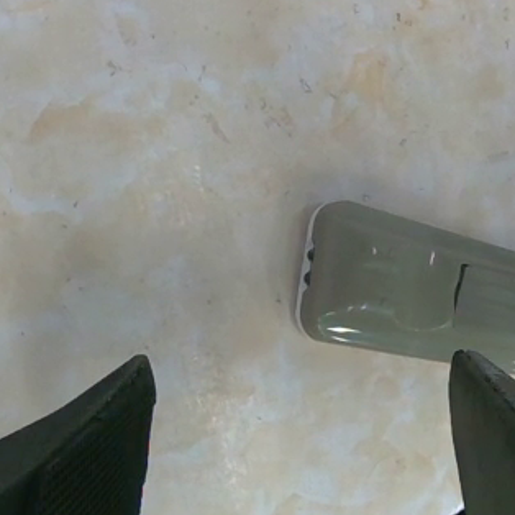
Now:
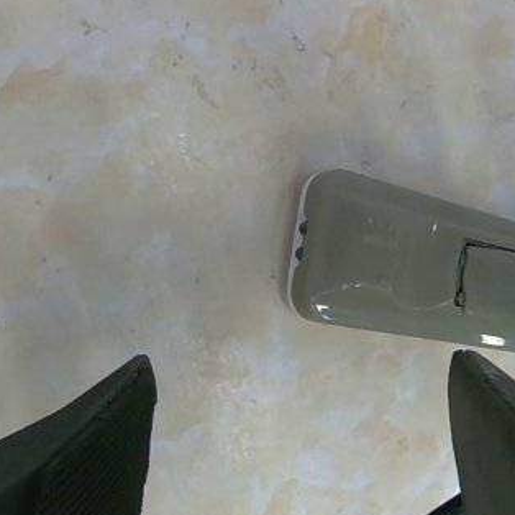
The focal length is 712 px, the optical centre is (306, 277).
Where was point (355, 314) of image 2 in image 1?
[359, 334]
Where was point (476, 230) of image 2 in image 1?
[473, 258]
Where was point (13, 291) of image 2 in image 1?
[39, 307]
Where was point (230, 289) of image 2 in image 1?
[238, 311]
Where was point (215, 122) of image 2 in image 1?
[227, 156]
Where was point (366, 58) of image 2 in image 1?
[367, 99]
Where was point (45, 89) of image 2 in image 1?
[73, 123]
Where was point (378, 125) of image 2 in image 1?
[378, 161]
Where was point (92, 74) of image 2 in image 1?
[116, 111]
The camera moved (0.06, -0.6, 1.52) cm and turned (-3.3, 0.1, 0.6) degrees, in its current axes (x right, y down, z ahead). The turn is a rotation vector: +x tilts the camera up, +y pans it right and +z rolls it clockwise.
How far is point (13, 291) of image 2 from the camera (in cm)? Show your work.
Same point in image 1: (39, 307)
Lens distortion: small
With the camera's turn undone = (39, 307) rotated by (3.3, -0.1, -0.6) degrees = (38, 269)
Disparity in x = 38 − 13 = 25 px
Pixels from centre = 38 − 306 = -268 px
Depth = (focal length × move right − pixels from centre × move ahead) / disparity = (712 × 0.06 − (-268) × 1.52) / 25 = (42.72 − (-407.36)) / 25 = 450.08 / 25 = 18.0 cm
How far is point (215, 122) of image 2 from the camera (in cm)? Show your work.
Same point in image 1: (227, 156)
Lens distortion: small
With the camera's turn undone = (227, 156) rotated by (3.3, -0.1, -0.6) degrees = (223, 114)
Disparity in x = 223 − 215 = 8 px, too small to triangulate
Depth by eye ≈ 21.6 cm
